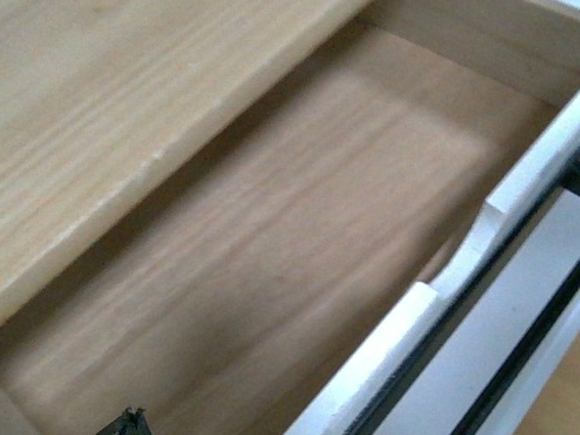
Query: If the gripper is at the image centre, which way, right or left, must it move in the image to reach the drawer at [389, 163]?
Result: Right.
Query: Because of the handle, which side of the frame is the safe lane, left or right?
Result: Left.
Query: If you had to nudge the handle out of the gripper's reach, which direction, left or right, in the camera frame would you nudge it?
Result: Right.
